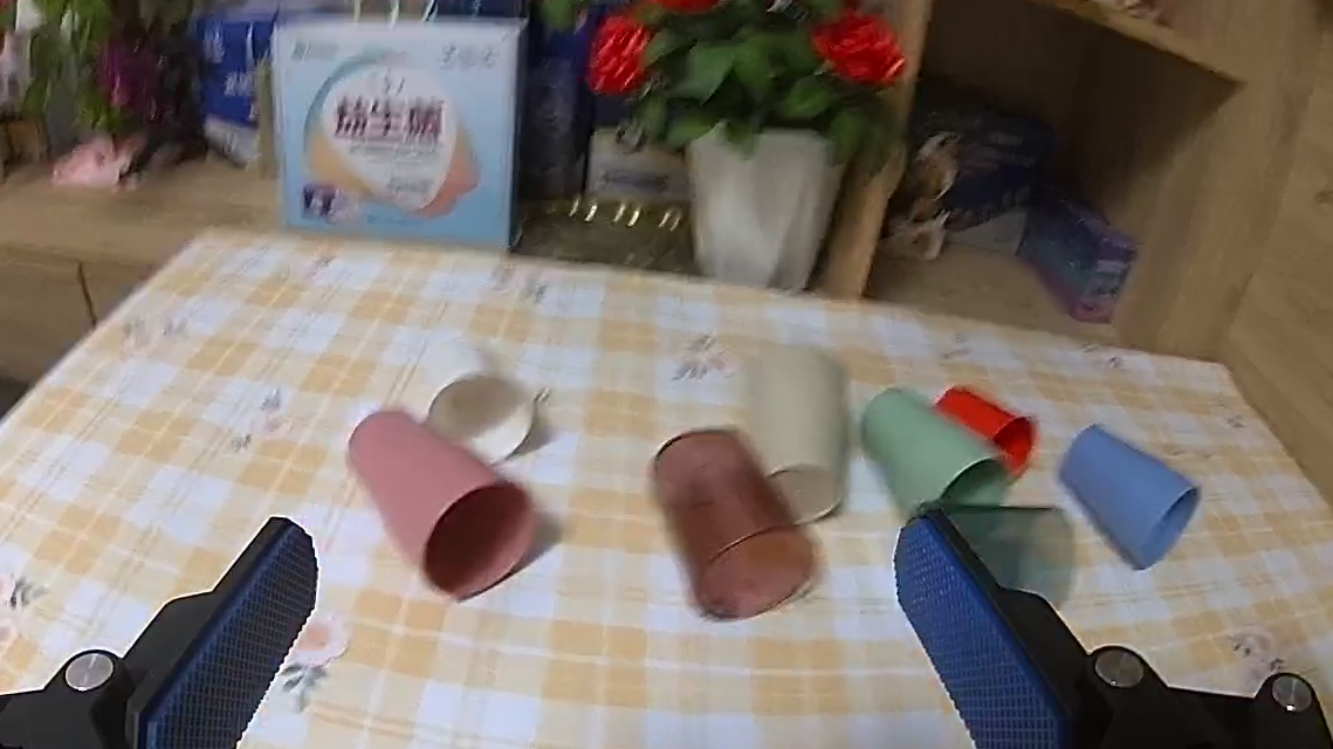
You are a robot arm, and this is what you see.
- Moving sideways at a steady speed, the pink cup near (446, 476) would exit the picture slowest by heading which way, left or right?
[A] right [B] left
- A
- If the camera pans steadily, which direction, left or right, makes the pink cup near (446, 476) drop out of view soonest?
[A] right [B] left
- A
